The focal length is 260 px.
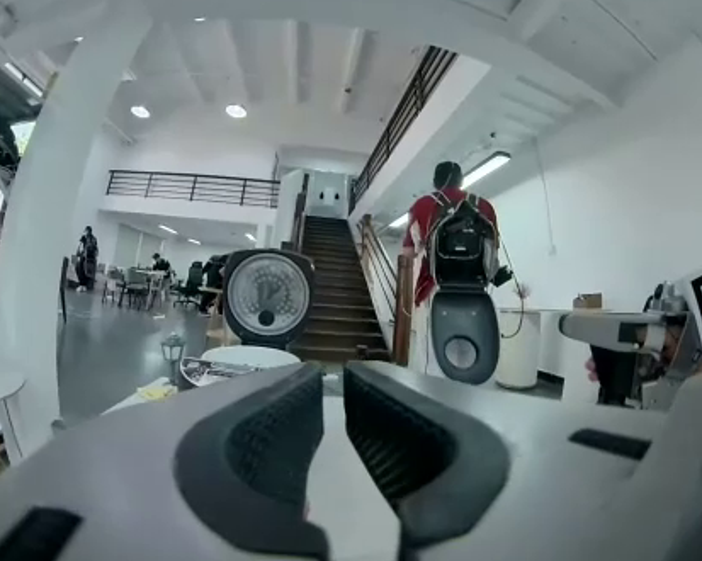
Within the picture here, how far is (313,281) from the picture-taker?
714mm

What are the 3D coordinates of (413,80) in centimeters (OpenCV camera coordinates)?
(90.3, -267.0, 280.1)

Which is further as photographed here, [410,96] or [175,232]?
[175,232]

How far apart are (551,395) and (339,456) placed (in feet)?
7.52

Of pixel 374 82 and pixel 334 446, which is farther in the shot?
pixel 374 82

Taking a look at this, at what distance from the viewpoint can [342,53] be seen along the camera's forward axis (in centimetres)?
409.3

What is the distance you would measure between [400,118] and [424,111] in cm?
115.8

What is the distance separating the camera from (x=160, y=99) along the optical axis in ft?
14.46

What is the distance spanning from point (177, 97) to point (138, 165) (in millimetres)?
2059

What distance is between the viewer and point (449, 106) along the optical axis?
6.144 ft

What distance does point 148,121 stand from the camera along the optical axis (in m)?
4.78

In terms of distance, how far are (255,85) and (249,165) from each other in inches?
79.43

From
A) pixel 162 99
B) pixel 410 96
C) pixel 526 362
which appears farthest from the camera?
pixel 162 99

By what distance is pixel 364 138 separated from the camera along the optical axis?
633.8cm

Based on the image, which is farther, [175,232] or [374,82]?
[175,232]

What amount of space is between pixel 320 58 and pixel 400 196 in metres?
3.62

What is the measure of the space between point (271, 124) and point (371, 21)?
5.81m

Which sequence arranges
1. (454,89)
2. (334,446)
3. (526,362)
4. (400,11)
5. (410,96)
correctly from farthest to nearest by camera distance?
1. (410,96)
2. (526,362)
3. (454,89)
4. (400,11)
5. (334,446)

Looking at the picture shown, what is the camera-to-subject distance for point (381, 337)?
3239 mm

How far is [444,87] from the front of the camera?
6.311ft

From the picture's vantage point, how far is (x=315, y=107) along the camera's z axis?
5.83m

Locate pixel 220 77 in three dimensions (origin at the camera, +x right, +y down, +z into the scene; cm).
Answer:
(-290.4, -442.5, 416.5)

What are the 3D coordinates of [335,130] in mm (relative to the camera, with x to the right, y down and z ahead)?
(-381, -4011, 6100)
